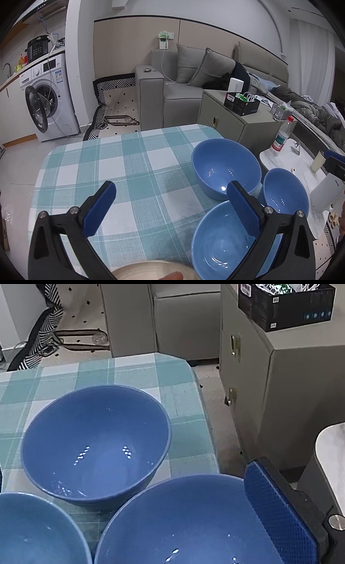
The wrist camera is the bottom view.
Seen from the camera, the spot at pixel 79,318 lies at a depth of 168.7 centimetres.
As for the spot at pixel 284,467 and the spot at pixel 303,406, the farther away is the spot at pixel 284,467.
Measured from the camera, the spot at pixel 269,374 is 52.9 centimetres away.
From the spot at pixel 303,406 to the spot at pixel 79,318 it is 152.7 centimetres.
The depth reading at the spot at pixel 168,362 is 54.7 centimetres.
